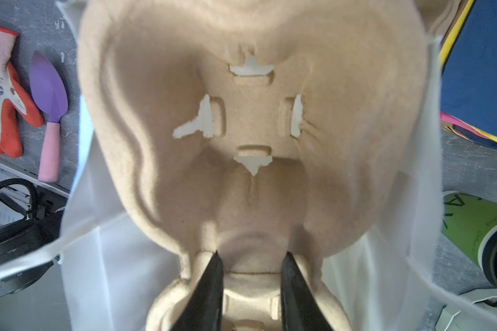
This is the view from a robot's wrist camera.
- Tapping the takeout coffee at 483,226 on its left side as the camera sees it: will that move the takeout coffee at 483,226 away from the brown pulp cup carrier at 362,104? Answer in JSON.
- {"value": "yes"}
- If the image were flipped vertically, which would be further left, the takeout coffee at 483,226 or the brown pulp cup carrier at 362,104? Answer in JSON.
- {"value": "the brown pulp cup carrier"}
